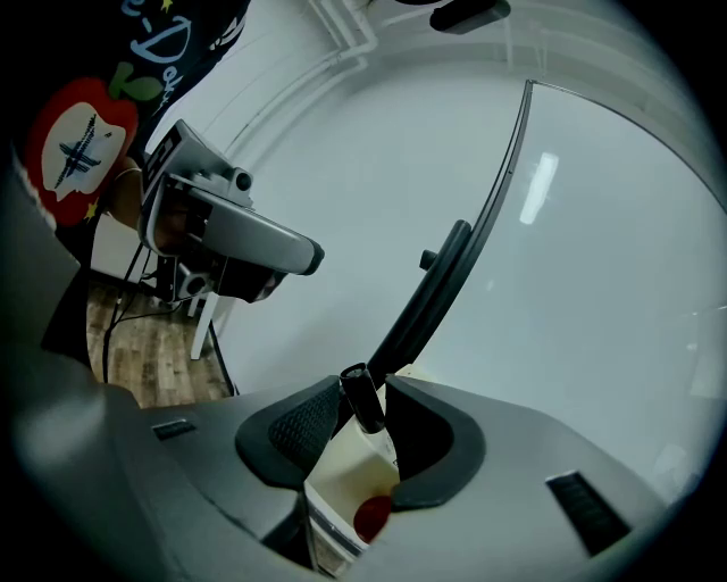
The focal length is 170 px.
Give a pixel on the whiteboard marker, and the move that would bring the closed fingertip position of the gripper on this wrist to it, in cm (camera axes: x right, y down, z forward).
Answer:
(362, 408), offset (0.6, 2.2, -1.1)

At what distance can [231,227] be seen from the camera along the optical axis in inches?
3.40

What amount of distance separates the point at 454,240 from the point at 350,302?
321 millimetres

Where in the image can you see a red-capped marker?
(370, 517)

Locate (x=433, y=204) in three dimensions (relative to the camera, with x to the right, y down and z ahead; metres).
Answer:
(0.178, -0.223, 0.407)

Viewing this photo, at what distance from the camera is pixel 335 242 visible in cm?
51.6

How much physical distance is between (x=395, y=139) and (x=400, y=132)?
44 millimetres

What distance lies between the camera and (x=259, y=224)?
0.090 meters

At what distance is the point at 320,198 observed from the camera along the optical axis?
600 mm

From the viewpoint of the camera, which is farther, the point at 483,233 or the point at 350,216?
the point at 350,216

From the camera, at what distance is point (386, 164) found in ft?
1.656

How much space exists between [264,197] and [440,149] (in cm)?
86.8

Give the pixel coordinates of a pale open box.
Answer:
(337, 471)

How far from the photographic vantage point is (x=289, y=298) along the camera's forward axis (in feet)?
1.592

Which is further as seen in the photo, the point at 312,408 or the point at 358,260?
the point at 358,260

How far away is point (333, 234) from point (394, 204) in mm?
210

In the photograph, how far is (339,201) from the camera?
0.555 meters

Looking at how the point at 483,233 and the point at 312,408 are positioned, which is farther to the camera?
the point at 483,233

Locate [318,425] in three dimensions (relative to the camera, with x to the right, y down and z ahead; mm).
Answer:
(-24, 71, 74)

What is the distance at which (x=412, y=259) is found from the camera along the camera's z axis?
0.404m
